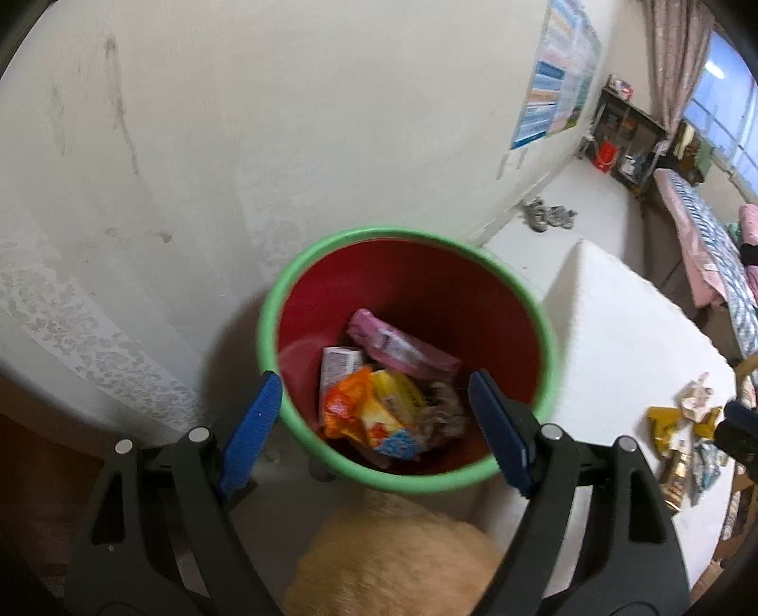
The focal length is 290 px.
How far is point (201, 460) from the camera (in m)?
0.058
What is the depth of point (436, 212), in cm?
57.4
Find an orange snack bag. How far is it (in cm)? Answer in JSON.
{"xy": [365, 413], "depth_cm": 30.4}
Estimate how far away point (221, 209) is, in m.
0.233
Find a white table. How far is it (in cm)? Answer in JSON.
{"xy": [616, 341], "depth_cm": 26.3}
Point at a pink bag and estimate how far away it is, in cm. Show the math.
Position in the image: (397, 346)
Opposite edges: (348, 323), (453, 380)
Apparent size = √((453 - 348)² + (380 - 323)²) = 119 px
Real size ≈ 15.4 cm
Distance from the camera = focal length × real size / apparent size = 290 × 15.4 / 119 = 37.5 cm
